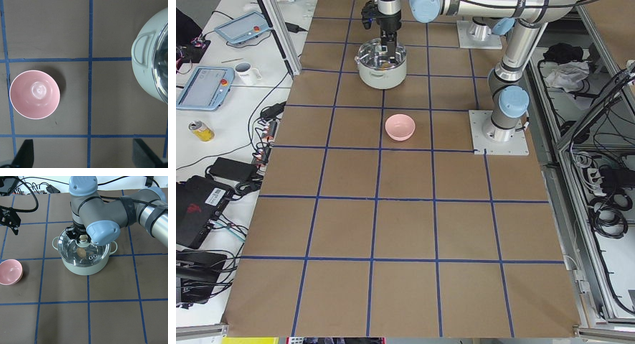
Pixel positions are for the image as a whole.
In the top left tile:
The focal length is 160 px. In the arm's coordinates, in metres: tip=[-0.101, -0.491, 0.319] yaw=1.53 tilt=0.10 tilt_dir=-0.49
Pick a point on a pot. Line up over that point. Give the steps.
Pot: pixel (144, 70)
Going straight down, the gripper lands at: (78, 83)
Gap right in the image ≈ 0.153 m
Gap up in the image ≈ 0.045 m
Image right, in the arm's axes = (cos(yaw), sin(yaw)) = (cos(1.53), sin(1.53)) = (0.041, 0.999)
Image up, in the arm's axes = (-sin(yaw), cos(yaw)) = (-0.999, 0.041)
Move = gap right · image right + gap up · image up = 0.153 · (0.041, 0.999) + 0.045 · (-0.999, 0.041) = (-0.039, 0.155) m
New position = tip + move = (-0.101, -0.491) + (-0.039, 0.155) = (-0.140, -0.336) m
Length of the move = √((-0.039)² + 0.155²) = 0.160 m
Already lined up (within 0.02 m)? 0.160 ≥ 0.02, so no
